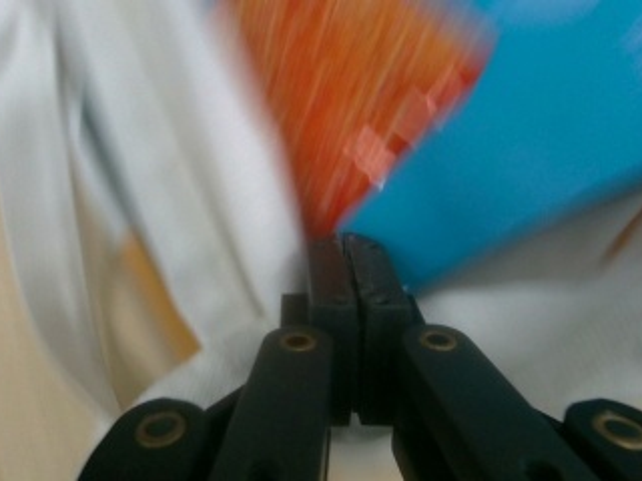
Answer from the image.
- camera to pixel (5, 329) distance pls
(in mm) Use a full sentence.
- Pixel (5, 329) is at a depth of 170 mm.
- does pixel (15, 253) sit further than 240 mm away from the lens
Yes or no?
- no
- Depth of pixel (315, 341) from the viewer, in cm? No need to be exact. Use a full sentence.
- From the lens, pixel (315, 341) is about 7 cm away.
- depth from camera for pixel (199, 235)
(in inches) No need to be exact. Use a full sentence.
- Relative to the camera, pixel (199, 235) sits at a depth of 6 in.
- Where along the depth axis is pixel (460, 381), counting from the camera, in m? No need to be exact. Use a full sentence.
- The range from the camera to pixel (460, 381) is 0.06 m.
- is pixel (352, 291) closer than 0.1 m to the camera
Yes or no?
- yes
